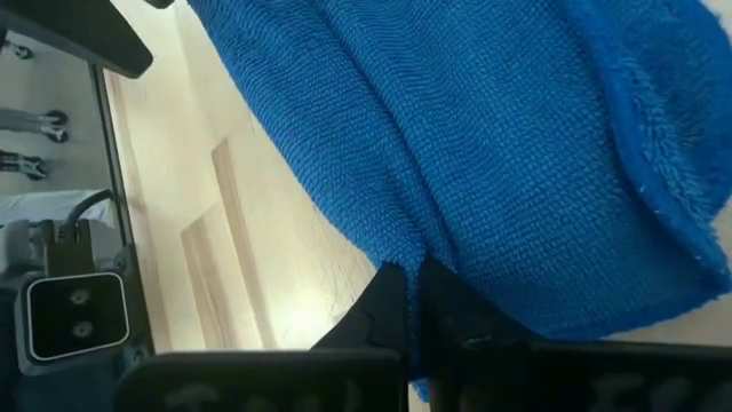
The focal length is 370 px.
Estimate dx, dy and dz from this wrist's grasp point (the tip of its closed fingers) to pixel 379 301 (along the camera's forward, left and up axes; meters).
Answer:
(-0.034, 0.008, -0.001)

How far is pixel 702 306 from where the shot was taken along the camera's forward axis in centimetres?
7.8

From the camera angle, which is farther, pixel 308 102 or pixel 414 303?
pixel 308 102

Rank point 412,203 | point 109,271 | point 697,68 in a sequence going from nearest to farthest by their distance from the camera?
point 697,68 < point 412,203 < point 109,271

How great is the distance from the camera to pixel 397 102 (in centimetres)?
11.4

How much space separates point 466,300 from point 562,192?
0.038 metres

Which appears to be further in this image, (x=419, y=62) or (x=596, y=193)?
(x=419, y=62)

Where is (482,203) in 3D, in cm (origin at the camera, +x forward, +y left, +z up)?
(10.0, -3.2, 0.1)

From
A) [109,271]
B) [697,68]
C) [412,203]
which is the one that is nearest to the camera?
[697,68]

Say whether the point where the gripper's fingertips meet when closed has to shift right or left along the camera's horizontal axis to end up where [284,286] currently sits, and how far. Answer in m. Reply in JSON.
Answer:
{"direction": "left", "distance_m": 0.043}

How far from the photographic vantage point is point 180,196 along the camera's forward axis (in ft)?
0.650

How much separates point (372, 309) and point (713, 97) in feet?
0.271

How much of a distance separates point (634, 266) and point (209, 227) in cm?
16.9

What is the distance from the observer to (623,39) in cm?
8.4

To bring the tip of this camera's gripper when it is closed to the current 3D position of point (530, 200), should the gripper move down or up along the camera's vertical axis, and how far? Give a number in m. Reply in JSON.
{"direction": "up", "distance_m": 0.020}

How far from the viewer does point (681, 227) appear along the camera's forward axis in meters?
0.076

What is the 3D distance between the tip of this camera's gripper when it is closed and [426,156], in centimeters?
3.4

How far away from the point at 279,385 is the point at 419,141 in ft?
0.286

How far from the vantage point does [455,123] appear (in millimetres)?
107

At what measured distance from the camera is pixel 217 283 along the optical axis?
0.178 m

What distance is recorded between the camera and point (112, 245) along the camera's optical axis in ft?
0.763

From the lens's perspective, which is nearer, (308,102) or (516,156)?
(516,156)

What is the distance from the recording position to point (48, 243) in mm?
208

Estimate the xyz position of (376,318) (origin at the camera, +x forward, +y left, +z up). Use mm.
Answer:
(68, -2, -21)

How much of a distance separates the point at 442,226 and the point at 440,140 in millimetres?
25

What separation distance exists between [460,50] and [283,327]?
12.1cm

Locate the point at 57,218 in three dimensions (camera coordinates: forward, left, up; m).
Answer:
(0.222, 0.186, -0.007)
